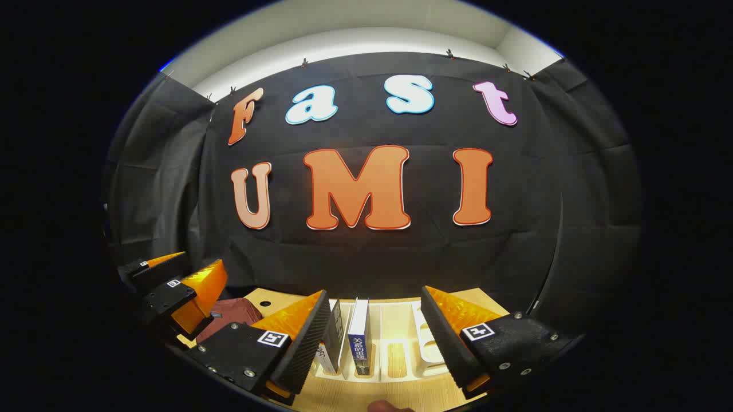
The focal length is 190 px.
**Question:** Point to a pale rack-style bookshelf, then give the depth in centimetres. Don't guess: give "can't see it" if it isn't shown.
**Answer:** column 427, row 344, 28.1 centimetres

